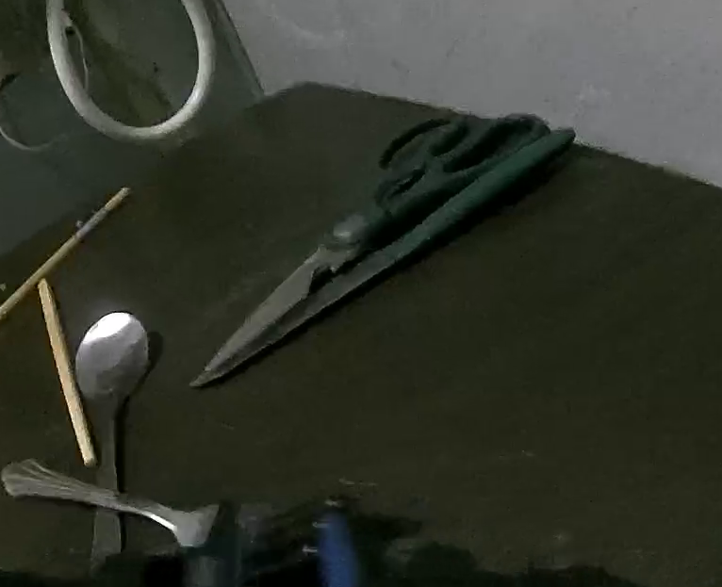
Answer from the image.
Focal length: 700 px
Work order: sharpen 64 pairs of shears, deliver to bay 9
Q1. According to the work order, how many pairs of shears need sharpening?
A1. 64 pairs

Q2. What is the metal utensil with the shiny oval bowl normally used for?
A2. eating or stirring food

Q3. distance from the dark table at (556, 452) to the spot at (84, 497)? No need to be exact. Reply in plain English.
A3. The distance separating the dark table at (556, 452) and the spot at (84, 497) is roughly 16 centimeters.

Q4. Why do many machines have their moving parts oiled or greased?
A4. Lubrication reduces friction and wear between the parts.

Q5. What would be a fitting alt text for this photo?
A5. Green-handled scissors, metal cutlery and thin wooden sticks lie on a dark table.

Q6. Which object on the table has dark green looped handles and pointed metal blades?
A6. a pair of scissors

